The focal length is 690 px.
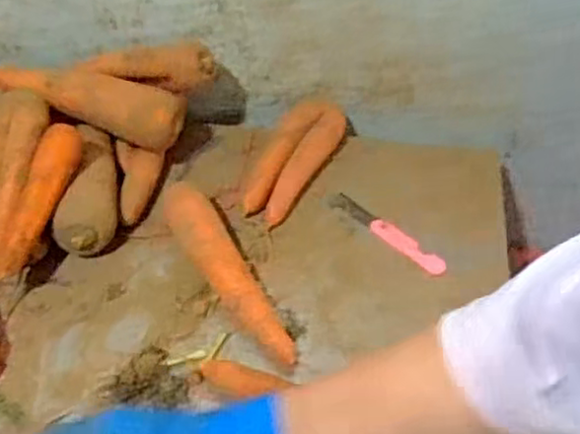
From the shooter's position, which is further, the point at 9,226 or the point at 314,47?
the point at 314,47

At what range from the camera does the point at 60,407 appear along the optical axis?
1.934 ft

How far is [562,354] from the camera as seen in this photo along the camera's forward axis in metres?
0.351

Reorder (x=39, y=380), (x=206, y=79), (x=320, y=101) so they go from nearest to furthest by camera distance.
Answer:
1. (x=39, y=380)
2. (x=206, y=79)
3. (x=320, y=101)

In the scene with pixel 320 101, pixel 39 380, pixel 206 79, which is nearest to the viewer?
pixel 39 380

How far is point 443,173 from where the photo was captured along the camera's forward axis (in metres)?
0.760

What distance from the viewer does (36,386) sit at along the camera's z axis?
0.603m

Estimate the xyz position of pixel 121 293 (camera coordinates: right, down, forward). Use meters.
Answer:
(-0.166, 0.076, 0.677)

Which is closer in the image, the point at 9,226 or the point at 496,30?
the point at 9,226

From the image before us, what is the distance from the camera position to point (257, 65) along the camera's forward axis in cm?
81.1

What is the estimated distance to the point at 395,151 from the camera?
0.813m

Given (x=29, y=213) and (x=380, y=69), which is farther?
(x=380, y=69)

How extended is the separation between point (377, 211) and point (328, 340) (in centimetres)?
17.3

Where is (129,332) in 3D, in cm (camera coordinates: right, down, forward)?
(-15.0, 10.9, 64.4)

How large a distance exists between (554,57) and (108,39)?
0.511m

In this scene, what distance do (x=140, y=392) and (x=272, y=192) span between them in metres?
0.258

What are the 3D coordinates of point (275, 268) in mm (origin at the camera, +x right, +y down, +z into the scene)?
(-15, 52, 691)

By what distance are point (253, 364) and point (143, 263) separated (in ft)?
0.541

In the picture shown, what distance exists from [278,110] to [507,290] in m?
0.520

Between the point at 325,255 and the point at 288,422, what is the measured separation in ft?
1.065

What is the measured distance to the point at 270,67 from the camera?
813 millimetres

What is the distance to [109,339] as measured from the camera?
64.0 cm

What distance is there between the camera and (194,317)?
644 mm
